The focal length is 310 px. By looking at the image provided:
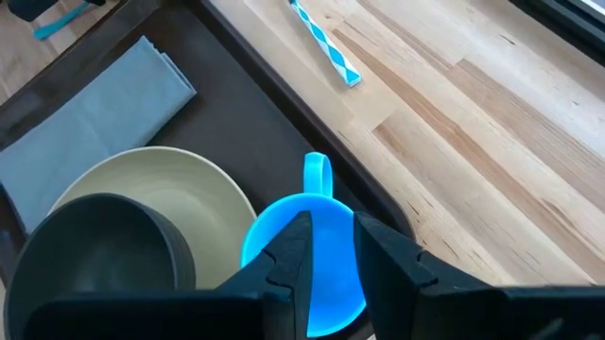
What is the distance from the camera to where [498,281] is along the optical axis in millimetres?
250

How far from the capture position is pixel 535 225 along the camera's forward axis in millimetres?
252

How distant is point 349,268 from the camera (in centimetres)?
20.2

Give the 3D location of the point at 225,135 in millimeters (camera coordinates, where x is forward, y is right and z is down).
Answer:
(326, -86, -38)

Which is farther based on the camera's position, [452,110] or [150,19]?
[150,19]

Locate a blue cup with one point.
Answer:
(333,259)

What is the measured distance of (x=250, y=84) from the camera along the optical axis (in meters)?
0.33

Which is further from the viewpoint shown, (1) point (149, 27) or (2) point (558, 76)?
(1) point (149, 27)

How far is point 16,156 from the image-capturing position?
0.37m

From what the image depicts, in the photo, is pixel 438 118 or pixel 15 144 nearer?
pixel 438 118

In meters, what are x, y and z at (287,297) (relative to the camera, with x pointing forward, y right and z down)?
(0.056, -0.004, 0.023)

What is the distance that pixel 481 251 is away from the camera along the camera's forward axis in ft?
0.84

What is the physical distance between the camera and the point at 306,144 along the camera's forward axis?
306 mm

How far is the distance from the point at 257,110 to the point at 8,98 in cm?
33.9

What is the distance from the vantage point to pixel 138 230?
0.27 meters

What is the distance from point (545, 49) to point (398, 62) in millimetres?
130

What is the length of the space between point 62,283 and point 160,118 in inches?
7.05

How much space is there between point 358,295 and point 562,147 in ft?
0.72
